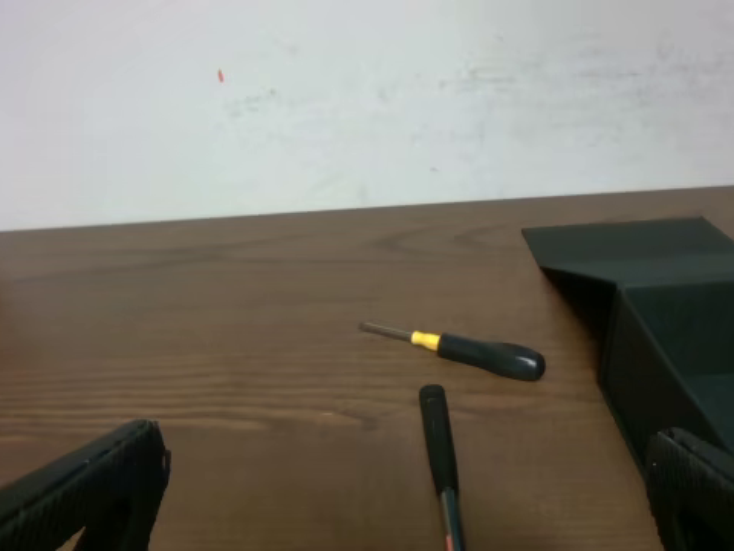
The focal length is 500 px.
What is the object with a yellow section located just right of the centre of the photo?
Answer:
It is a screwdriver with a black and yellow handle.
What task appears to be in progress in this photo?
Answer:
A gripper appears to be about to pick up hand tools, possibly to place them in the dark container.
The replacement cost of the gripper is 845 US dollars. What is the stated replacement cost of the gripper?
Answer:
845 US dollars
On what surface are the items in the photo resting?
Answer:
The items are resting on a brown wooden tabletop.
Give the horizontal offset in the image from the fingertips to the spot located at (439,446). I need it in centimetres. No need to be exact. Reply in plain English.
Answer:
For the spot located at (439,446): 2 cm right.
